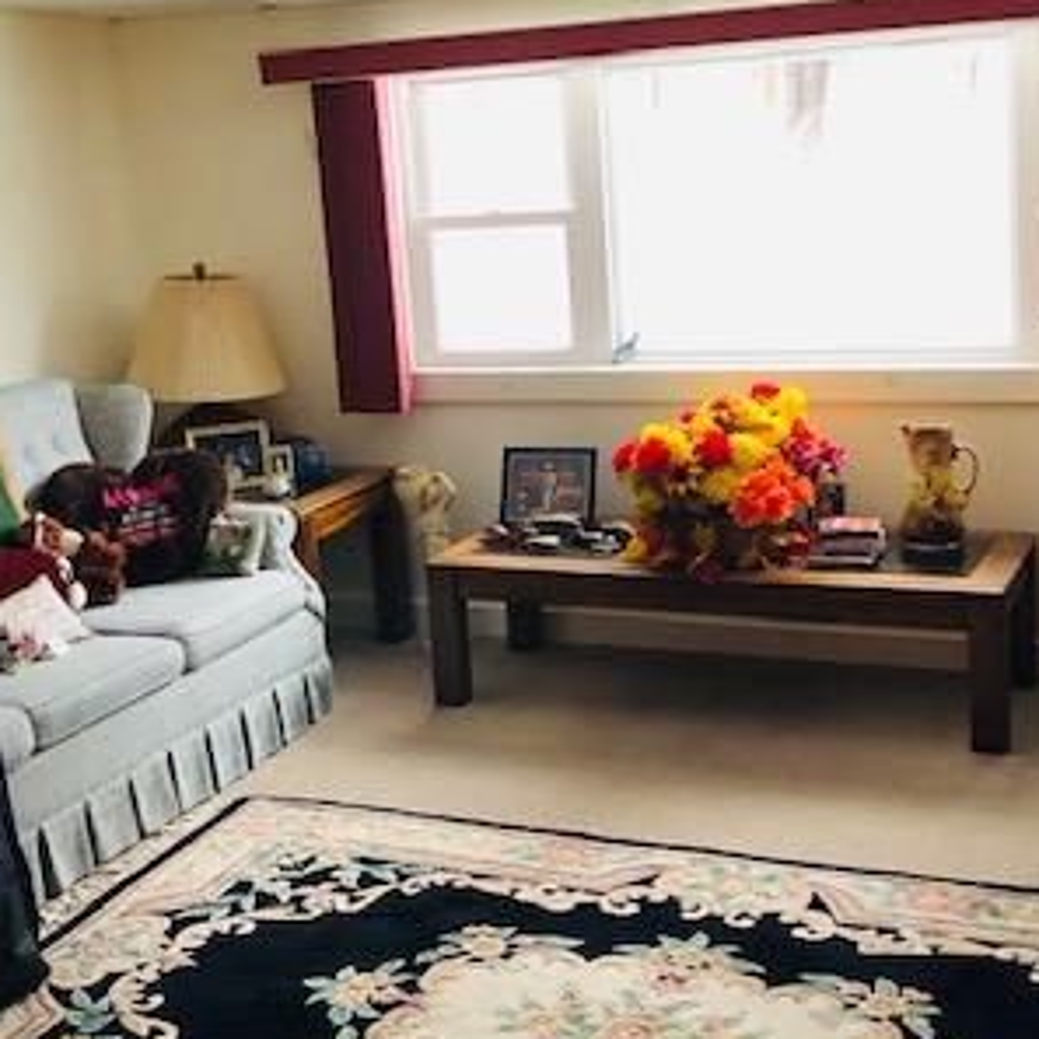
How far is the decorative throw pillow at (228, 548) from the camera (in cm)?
464.8
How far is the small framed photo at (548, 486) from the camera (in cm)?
519.9
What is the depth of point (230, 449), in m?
5.320
